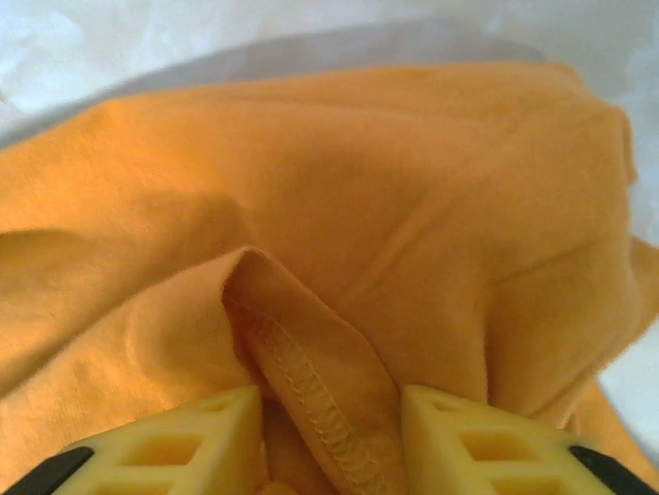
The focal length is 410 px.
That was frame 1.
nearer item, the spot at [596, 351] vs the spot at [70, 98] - The spot at [596, 351]
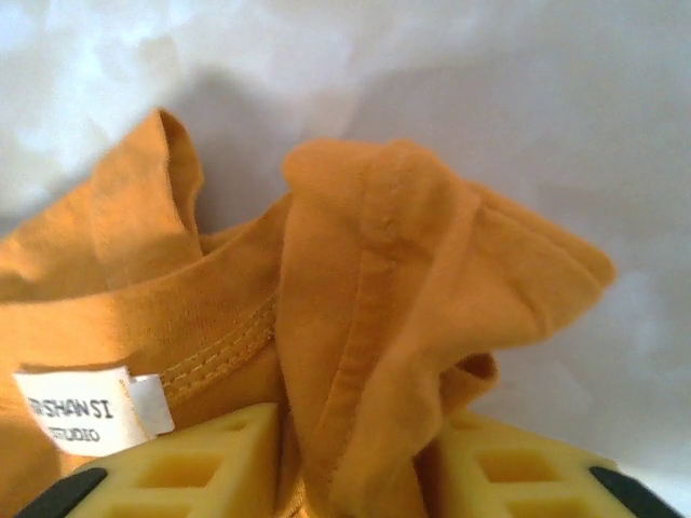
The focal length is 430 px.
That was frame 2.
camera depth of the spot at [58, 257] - 9.8 cm
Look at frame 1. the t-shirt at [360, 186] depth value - 9.9 cm
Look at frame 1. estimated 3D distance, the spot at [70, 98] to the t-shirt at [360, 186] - 10.0 cm
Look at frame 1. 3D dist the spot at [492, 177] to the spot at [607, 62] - 6.3 cm
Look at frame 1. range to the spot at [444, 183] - 9.3 cm
